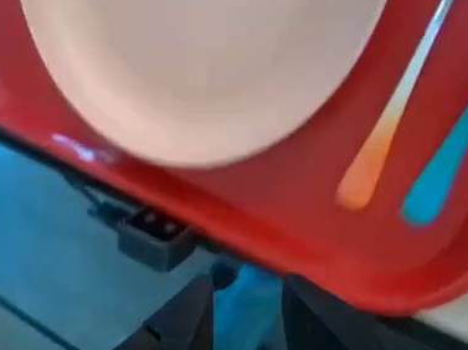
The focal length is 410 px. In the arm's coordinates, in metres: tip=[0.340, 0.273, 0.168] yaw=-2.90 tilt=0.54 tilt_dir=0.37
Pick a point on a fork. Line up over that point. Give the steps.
Fork: pixel (374, 164)
Spot straight below the gripper: (376, 153)
Offset right in the picture ≈ 0.000 m
Offset up in the picture ≈ -0.007 m
Picture right, in the arm's axes = (cos(yaw), sin(yaw)) = (cos(-2.90), sin(-2.90)) = (-0.971, -0.239)
Picture up, in the arm's axes = (-sin(yaw), cos(yaw)) = (0.239, -0.971)
Move = offset right × picture right + offset up × picture up = 0.000 × (-0.971, -0.239) + (-0.007) × (0.239, -0.971) = (-0.002, 0.007) m
Target = tip + move = (0.340, 0.273) + (-0.002, 0.007) = (0.338, 0.280) m
Distance to move = √((-0.002)² + 0.007²) = 0.007 m
Already lined up (within 0.02 m)? 0.007 < 0.02, so yes
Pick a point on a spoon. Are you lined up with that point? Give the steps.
Spoon: pixel (462, 133)
Spot straight below the gripper: (376, 153)
Offset right in the picture ≈ 0.042 m
Offset up in the picture ≈ 0.016 m
Picture right, in the arm's axes = (cos(yaw), sin(yaw)) = (cos(-2.90), sin(-2.90)) = (-0.971, -0.239)
Picture up, in the arm's axes = (-sin(yaw), cos(yaw)) = (0.239, -0.971)
Move = offset right × picture right + offset up × picture up = 0.042 × (-0.971, -0.239) + 0.016 × (0.239, -0.971) = (-0.037, -0.026) m
Target = tip + move = (0.340, 0.273) + (-0.037, -0.026) = (0.303, 0.247) m
Distance to move = √((-0.037)² + (-0.026)²) = 0.045 m
Lined up (within 0.02 m)? 0.045 ≥ 0.02, so no
